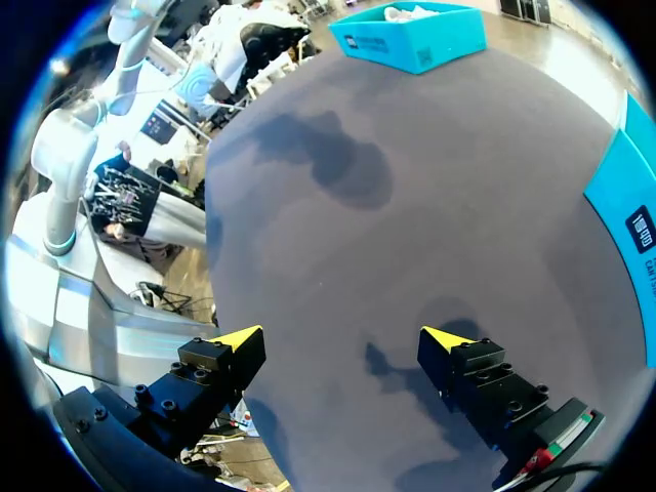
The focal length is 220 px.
Prompt: Compared with the spot at x=198, y=257, is the spot at x=459, y=201 closer to the camera? (Y/N)
Response: Y

Prompt: What depth does the camera see the spot at x=254, y=295 at? Report lengths in cm.
Response: 34.0

Prompt: I want to know how far the spot at x=315, y=180 is from the camera. Report lengths in cm.
Response: 35.6

Prompt: How much farther than the spot at x=229, y=347 is the spot at x=358, y=330 from the camera? Report lengths in cm.
Response: 18.0

Prompt: What's the camera depth reading for the spot at x=323, y=310? Report lengths in cm.
Response: 27.8

